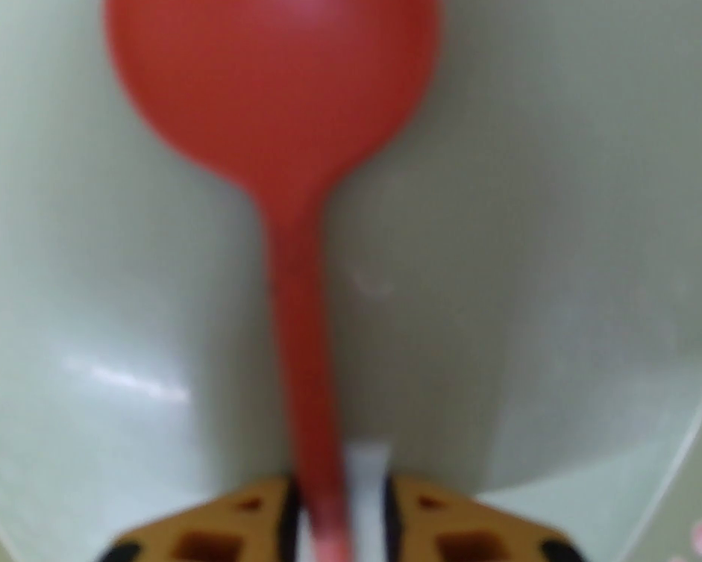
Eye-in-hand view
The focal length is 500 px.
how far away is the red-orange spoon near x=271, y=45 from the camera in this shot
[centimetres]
Roughly 5.4 cm.
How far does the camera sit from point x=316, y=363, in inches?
Roughly 3.0 in.
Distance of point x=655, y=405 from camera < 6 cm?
No.
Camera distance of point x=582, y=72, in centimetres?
Roughly 6.1 cm.
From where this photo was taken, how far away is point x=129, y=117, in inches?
Roughly 2.5 in.
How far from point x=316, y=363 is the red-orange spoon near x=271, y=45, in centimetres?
Roughly 4.6 cm.
